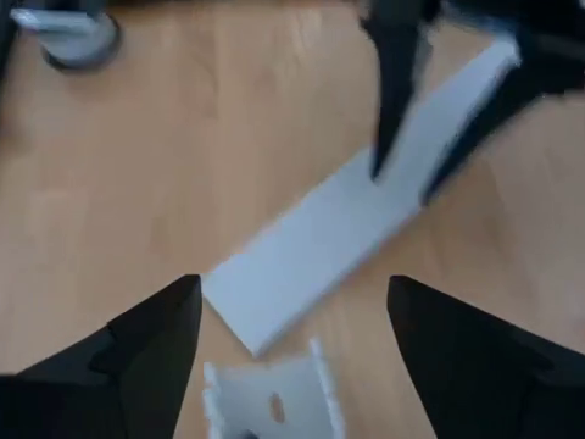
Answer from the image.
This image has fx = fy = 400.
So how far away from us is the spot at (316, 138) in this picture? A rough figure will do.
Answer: 27 cm
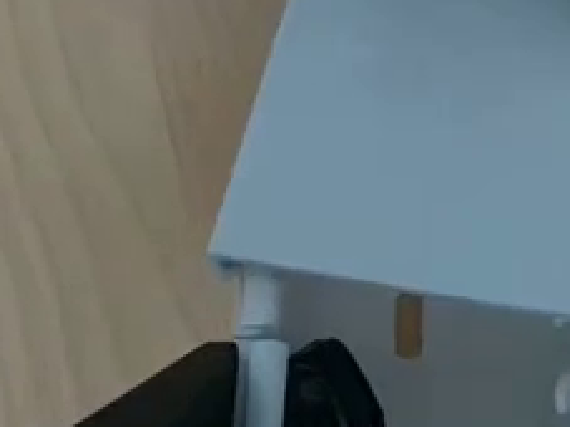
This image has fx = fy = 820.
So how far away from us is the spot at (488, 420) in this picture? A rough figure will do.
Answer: 14 cm
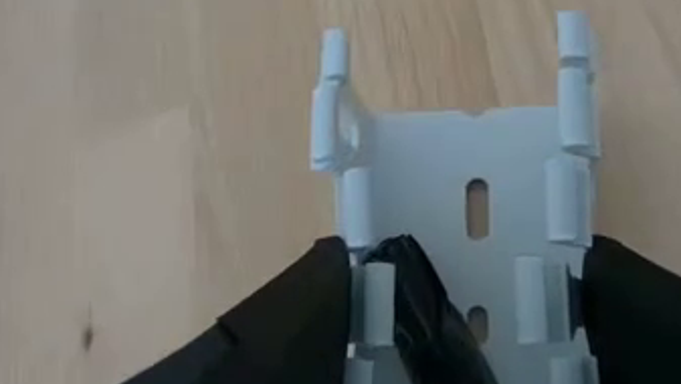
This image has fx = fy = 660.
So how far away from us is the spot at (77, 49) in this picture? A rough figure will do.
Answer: 21 cm
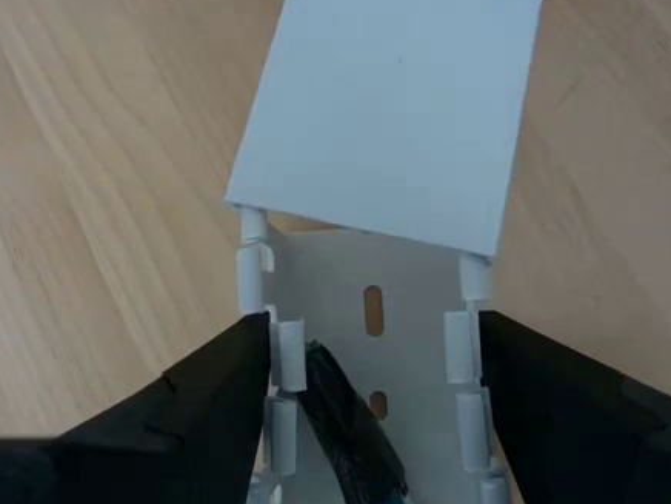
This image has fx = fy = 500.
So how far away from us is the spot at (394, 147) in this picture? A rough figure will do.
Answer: 9 cm
